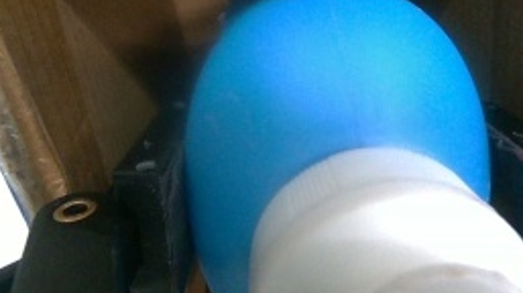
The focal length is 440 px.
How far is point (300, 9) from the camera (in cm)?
7.8
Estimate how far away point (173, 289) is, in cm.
7.5
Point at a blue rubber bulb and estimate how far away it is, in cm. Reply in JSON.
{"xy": [336, 76], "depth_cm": 7.1}
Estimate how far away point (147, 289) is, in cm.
7.4
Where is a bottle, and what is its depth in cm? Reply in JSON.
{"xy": [357, 245], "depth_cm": 5.1}
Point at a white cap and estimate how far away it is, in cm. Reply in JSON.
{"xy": [389, 259], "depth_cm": 4.9}
